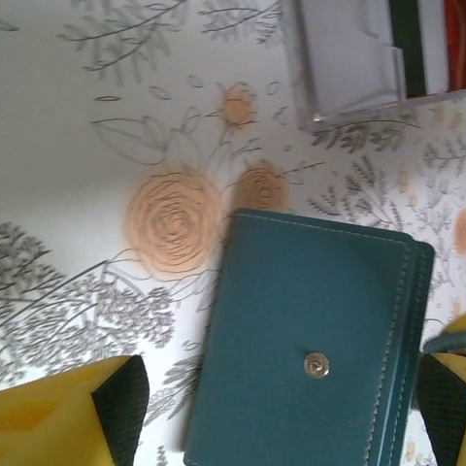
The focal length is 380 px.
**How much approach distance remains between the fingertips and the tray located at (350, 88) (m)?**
0.114 meters ahead.

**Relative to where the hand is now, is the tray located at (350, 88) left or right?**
Right!

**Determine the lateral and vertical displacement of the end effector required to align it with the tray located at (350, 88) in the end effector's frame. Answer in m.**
Move 0.032 meters to the right and 0.056 meters up.

